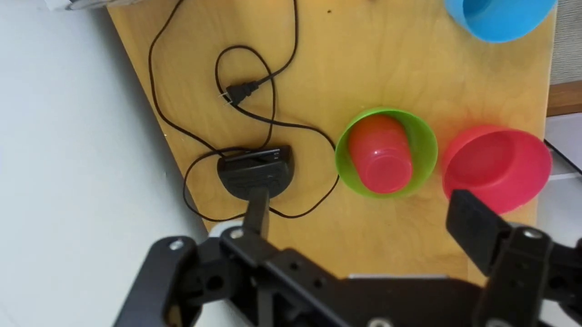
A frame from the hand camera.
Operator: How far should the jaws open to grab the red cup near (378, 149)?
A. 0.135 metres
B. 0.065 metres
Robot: B
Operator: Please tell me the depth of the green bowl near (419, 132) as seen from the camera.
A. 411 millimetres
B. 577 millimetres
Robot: A
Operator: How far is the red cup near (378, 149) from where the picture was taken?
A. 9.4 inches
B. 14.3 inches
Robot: B
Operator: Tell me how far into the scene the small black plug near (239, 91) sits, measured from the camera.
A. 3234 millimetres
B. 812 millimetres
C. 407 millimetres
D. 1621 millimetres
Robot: C
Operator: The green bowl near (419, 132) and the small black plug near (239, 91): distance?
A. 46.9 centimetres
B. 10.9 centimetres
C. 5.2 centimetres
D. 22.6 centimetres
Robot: D
